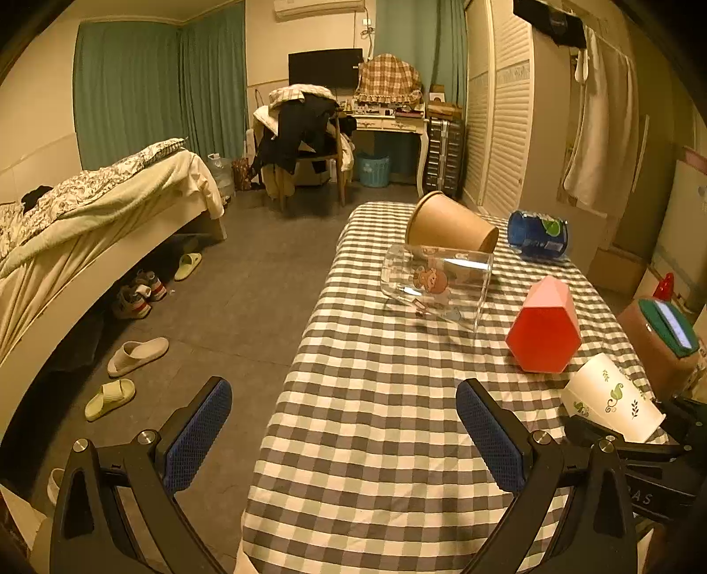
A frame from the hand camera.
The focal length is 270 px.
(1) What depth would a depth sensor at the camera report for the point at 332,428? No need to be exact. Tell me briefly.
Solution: About 6 in.
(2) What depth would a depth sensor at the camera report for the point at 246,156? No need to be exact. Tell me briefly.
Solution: About 101 in.
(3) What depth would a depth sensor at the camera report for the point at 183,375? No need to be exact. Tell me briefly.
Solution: About 31 in.
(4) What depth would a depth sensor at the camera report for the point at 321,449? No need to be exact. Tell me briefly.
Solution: About 6 in.
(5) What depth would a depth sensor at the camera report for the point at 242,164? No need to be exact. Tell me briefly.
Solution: About 95 in.
